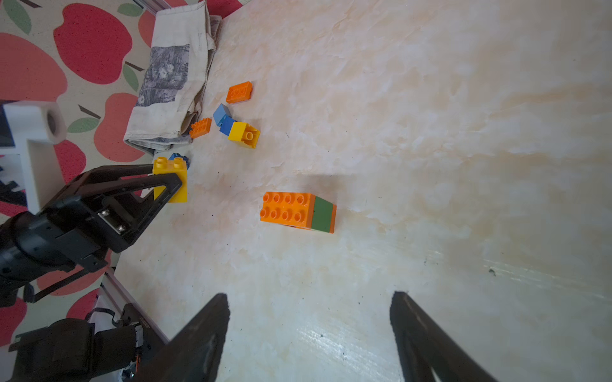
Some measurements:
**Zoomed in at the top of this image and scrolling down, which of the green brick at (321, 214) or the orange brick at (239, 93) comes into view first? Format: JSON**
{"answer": "the orange brick"}

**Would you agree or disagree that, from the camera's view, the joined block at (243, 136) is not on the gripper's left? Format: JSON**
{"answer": "disagree"}

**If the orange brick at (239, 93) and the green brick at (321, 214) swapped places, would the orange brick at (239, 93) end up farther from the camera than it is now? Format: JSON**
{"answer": "no"}

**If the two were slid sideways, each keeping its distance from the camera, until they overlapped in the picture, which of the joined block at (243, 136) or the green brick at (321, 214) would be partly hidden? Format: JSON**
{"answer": "the joined block"}

